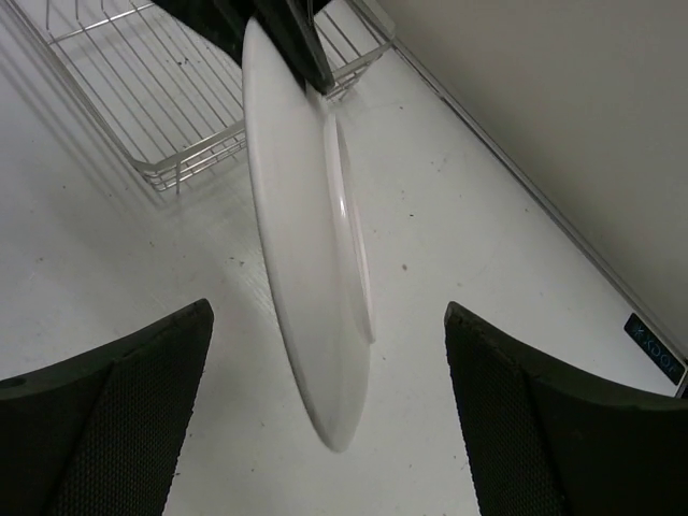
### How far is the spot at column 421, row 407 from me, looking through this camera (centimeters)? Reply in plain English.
Roughly 46.4 centimetres.

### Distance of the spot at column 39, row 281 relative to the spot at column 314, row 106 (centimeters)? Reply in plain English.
Roughly 38.4 centimetres.

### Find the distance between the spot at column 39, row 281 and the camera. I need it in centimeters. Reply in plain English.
About 39.3 centimetres from the camera.

